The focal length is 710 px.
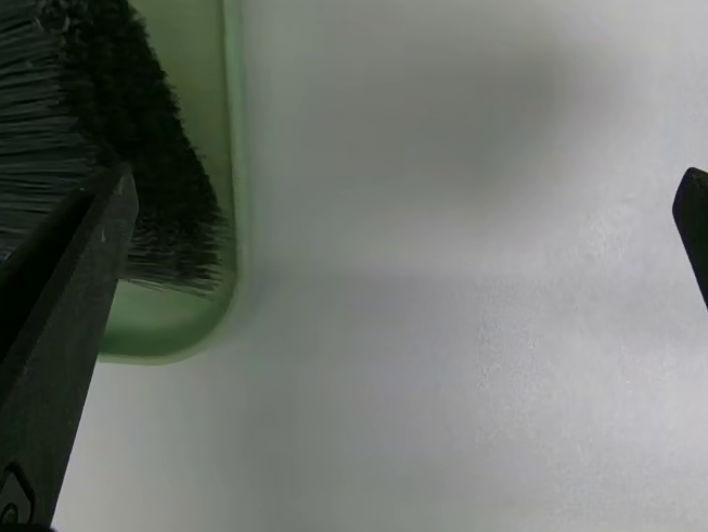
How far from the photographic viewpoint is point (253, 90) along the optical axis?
0.202 meters

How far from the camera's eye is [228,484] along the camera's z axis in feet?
0.779

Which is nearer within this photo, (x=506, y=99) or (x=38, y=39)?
(x=38, y=39)

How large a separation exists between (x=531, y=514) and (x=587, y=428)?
3.3 centimetres

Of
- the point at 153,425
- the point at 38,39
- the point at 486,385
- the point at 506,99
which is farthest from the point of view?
the point at 153,425

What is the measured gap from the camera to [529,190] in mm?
198

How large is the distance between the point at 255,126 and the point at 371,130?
0.112ft

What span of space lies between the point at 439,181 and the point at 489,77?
3.2cm

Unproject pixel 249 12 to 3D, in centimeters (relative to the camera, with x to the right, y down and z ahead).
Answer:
(-3.0, -7.2, 19.6)

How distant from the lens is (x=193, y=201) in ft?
0.633

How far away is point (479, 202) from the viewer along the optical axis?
0.201 m

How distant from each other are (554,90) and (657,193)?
0.131 feet

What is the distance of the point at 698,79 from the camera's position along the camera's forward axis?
184 millimetres

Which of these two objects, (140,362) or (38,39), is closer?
(38,39)

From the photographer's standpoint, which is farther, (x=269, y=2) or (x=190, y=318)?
(x=190, y=318)

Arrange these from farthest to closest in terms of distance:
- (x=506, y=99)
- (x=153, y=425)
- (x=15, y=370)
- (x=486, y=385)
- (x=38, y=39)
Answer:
(x=153, y=425) > (x=486, y=385) > (x=506, y=99) > (x=38, y=39) > (x=15, y=370)

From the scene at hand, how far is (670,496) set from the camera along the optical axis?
0.705ft

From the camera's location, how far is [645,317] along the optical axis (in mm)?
202

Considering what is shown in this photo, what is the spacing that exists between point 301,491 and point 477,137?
0.414 feet

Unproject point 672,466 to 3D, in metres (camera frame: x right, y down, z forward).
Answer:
(0.094, 0.059, 0.212)

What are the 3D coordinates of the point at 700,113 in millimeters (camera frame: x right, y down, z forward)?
(92, -41, 186)

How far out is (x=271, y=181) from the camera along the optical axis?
20.8cm

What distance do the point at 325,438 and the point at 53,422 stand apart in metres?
0.143
